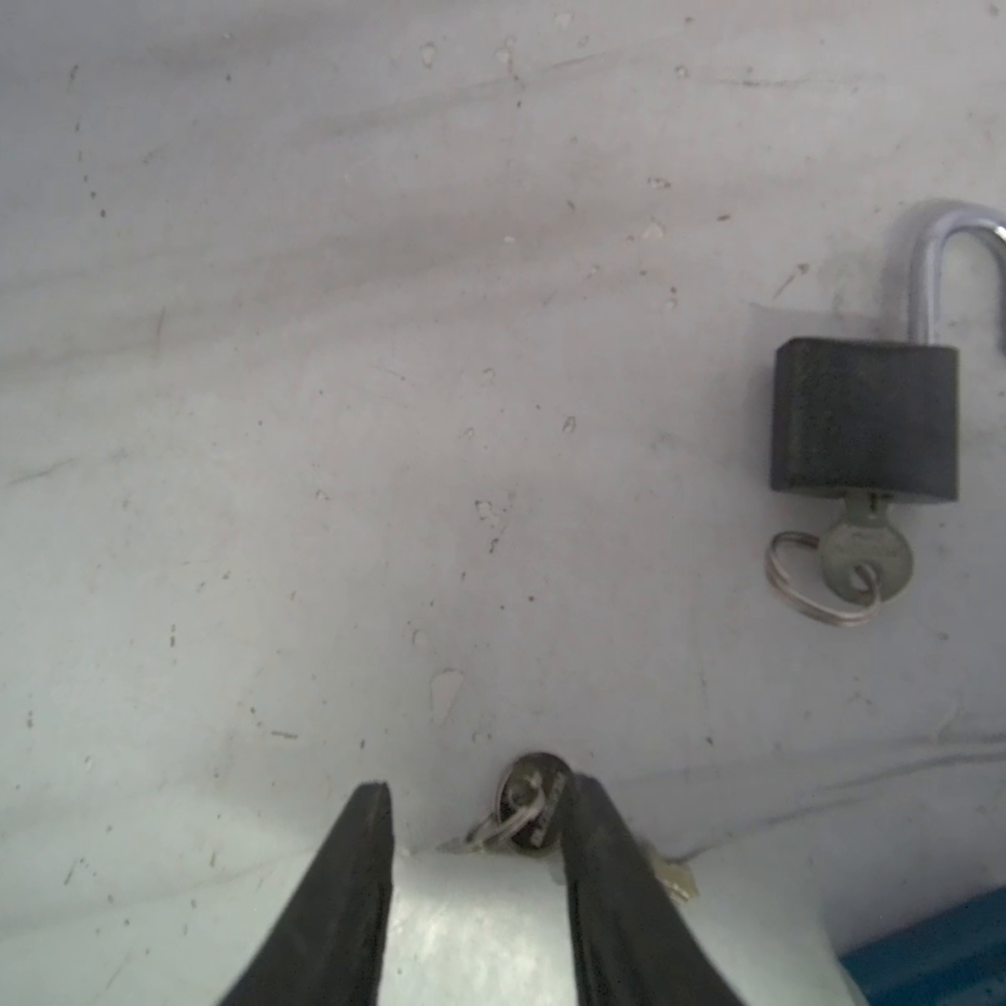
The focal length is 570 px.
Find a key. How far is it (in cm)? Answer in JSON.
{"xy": [859, 542], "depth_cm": 11.2}
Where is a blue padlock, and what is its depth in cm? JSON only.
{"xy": [993, 951], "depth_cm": 9.6}
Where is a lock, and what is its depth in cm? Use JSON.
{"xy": [864, 396], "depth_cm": 10.9}
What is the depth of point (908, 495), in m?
0.109
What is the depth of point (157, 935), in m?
0.123
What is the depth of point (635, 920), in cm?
6.4
